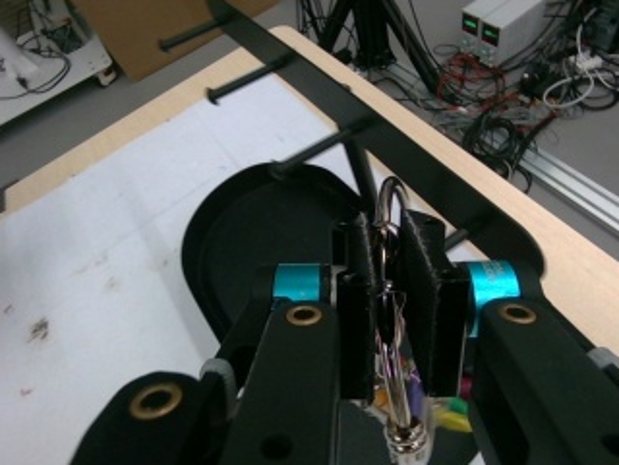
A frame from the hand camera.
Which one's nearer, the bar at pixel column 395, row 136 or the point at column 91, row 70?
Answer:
The bar at pixel column 395, row 136.
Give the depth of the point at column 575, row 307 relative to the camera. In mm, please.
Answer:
Approx. 305 mm.
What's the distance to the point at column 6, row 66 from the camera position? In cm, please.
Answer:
Approx. 193.7 cm.
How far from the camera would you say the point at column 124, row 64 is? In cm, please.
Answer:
Approx. 180.6 cm.
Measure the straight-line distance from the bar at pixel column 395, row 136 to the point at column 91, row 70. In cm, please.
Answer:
Approx. 203.1 cm.
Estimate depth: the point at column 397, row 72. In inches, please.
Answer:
Approx. 59.6 in.
